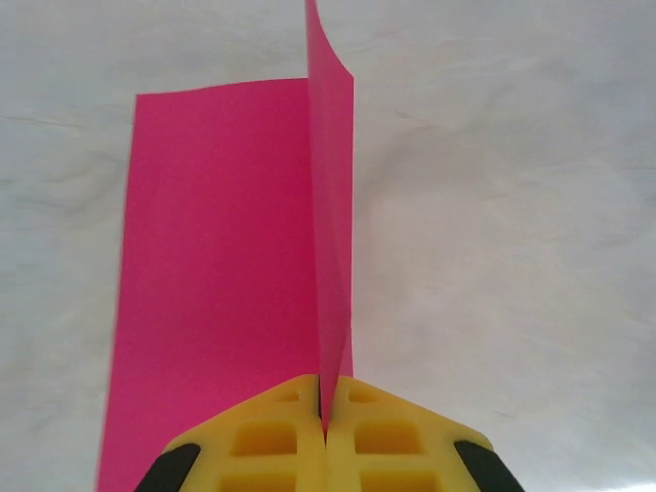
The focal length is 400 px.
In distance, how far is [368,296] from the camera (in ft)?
0.82

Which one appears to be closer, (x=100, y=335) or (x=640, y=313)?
(x=640, y=313)

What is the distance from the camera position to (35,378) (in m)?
0.28

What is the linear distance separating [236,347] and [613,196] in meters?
0.25

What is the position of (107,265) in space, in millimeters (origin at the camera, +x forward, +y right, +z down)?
(280, -151, 13)

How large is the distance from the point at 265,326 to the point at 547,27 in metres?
0.26

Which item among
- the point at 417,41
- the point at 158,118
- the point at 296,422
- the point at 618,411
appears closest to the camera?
the point at 296,422

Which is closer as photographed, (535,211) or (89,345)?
(535,211)

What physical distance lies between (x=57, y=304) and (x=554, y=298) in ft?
1.07

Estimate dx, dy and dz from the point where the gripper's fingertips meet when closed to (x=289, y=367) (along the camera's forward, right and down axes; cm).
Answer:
(15.9, -2.1, 4.0)

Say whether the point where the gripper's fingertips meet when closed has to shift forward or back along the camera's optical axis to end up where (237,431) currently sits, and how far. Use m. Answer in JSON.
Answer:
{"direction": "back", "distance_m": 0.024}

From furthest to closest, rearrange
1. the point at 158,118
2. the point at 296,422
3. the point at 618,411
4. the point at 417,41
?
1. the point at 158,118
2. the point at 417,41
3. the point at 618,411
4. the point at 296,422

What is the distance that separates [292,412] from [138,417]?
0.24 m

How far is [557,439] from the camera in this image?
22.6 centimetres

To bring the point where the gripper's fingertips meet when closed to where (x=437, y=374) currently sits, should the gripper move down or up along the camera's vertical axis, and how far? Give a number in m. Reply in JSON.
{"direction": "down", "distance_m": 0.041}

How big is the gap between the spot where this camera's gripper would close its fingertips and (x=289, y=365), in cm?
16.5

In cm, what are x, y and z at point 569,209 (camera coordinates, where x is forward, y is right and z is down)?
(23.8, 14.8, -2.3)

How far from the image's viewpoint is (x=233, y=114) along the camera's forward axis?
0.911 feet

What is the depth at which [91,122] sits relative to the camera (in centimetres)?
29.4

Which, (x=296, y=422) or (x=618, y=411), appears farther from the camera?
(x=618, y=411)

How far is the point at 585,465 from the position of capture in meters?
0.22

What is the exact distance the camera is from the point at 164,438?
0.26 meters

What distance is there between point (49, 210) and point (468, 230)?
0.962ft

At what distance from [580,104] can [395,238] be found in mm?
139

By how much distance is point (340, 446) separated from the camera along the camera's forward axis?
6.3 centimetres

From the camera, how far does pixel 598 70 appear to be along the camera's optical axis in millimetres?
244

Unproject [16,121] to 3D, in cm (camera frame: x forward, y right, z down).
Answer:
(30.3, -23.3, -9.6)
